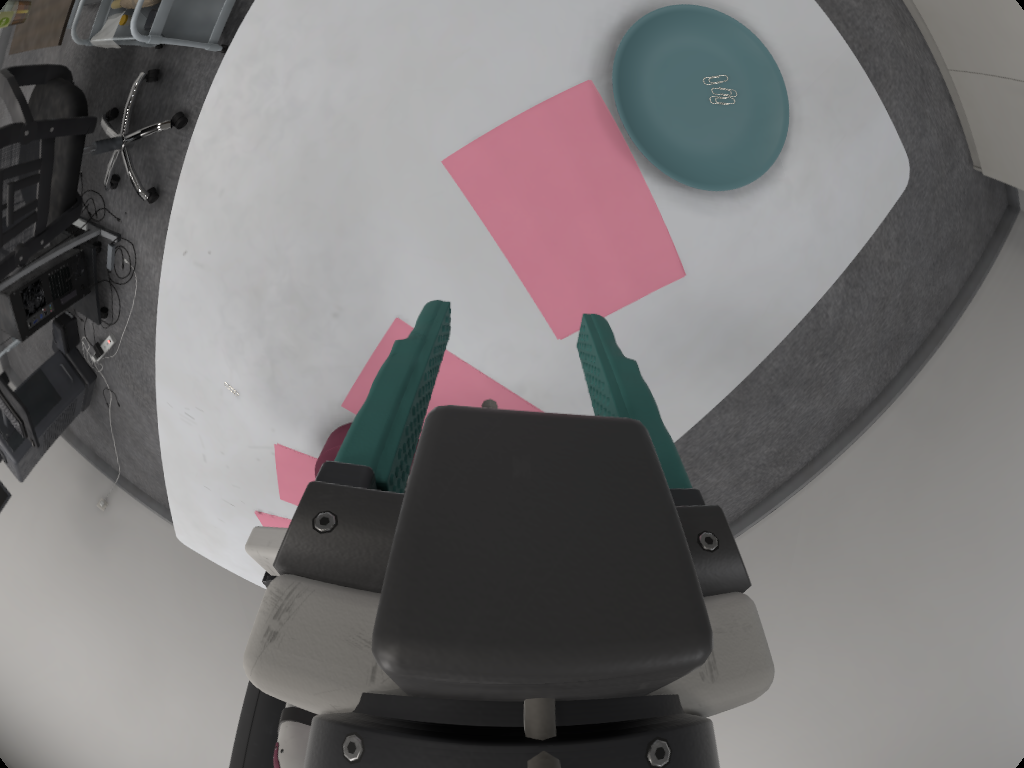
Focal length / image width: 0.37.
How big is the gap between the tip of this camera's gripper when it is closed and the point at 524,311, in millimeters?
213

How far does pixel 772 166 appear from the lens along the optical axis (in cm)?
27.5

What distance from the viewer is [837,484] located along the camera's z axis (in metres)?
1.45

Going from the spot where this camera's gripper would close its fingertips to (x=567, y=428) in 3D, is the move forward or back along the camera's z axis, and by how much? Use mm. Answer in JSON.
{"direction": "back", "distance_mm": 118}

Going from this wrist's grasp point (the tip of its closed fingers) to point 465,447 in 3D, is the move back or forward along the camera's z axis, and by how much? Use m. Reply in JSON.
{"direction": "back", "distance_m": 0.122}

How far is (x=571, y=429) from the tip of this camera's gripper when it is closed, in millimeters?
122

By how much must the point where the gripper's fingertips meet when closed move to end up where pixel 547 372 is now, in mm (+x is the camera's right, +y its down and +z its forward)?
(37, 14, 249)

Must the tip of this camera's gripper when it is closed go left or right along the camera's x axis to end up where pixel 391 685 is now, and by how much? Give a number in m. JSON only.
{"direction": "left", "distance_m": 0.017}

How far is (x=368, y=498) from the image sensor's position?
62 millimetres

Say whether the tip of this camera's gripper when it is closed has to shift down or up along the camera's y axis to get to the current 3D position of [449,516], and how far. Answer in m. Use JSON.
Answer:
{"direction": "down", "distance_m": 0.040}

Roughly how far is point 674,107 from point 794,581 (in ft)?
7.03

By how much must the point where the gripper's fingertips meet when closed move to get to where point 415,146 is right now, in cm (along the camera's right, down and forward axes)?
(-8.6, -18.0, 11.5)

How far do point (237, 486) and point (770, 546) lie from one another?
7.589ft

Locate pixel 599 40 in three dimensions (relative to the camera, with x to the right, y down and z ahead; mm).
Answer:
(74, -290, 224)

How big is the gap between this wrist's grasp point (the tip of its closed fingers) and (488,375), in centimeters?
25.3

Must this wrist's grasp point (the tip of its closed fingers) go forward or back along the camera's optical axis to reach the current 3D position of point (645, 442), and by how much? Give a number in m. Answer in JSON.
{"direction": "back", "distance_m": 0.119}

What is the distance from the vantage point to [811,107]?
23.0 cm

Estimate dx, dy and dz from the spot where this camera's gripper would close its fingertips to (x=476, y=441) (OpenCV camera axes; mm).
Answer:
(-6, 34, -121)

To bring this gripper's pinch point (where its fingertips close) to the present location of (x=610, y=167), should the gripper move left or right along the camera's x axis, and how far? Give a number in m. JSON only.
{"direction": "right", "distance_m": 0.085}

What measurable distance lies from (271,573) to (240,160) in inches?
18.13
